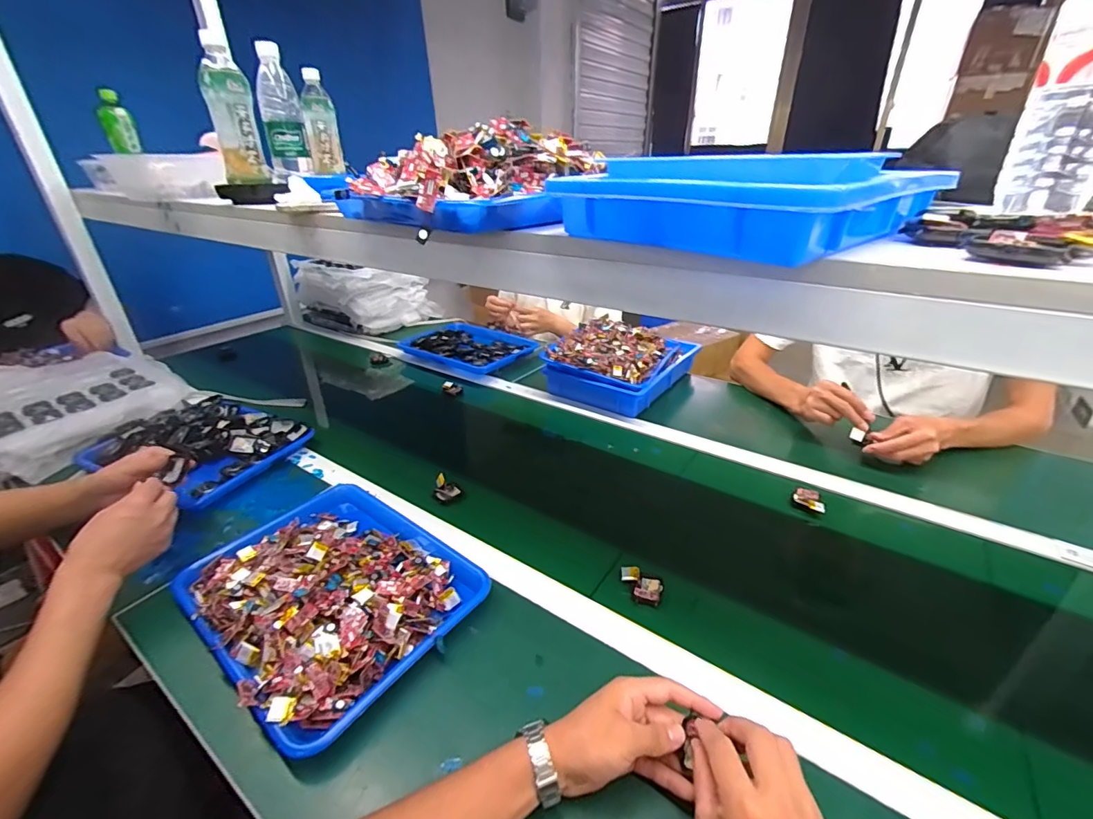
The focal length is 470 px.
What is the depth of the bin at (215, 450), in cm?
88.1
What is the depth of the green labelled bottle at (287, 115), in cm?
79.0
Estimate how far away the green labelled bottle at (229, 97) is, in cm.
70.3
